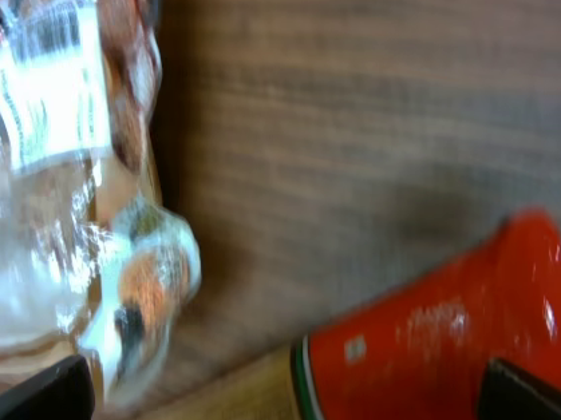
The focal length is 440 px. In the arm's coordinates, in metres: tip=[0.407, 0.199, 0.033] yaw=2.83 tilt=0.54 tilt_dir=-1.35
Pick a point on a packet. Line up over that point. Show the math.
Packet: pixel (359, 396)
Where the gripper would land: (300, 360)
Offset right in the image ≈ 0.015 m
Offset up in the image ≈ -0.006 m
Image right, in the arm's axes = (cos(yaw), sin(yaw)) = (cos(2.83), sin(2.83)) = (-0.952, 0.307)
Image up, in the arm's axes = (-sin(yaw), cos(yaw)) = (-0.307, -0.952)
Move = offset right × image right + offset up × image up = 0.015 × (-0.952, 0.307) + (-0.006) × (-0.307, -0.952) = (-0.012, 0.010) m
Goal = tip + move = (0.407, 0.199) + (-0.012, 0.010) = (0.395, 0.209) m
Length of the move = √((-0.012)² + 0.010²) = 0.016 m
Lined up to begin with (within 0.02 m)? 0.016 < 0.02, so yes
